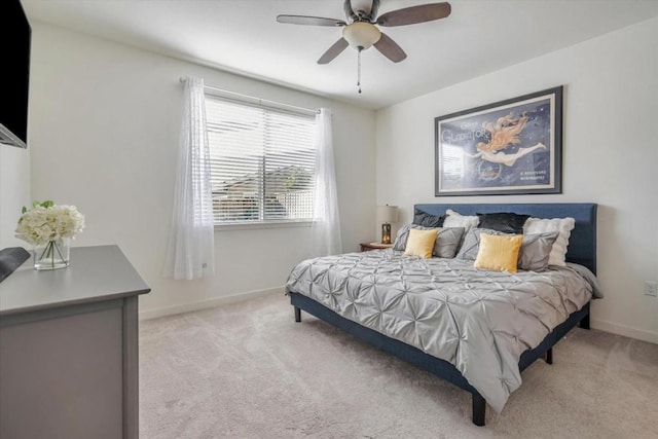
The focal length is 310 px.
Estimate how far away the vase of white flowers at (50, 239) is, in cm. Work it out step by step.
Endpoints: (16, 226), (85, 226)
Physical size ≈ 28.9 cm
Size in the image = 85 - 16 = 69 px
Depth = focal length × physical size / size in the image = 310 × 28.9 / 69 = 129.8 cm
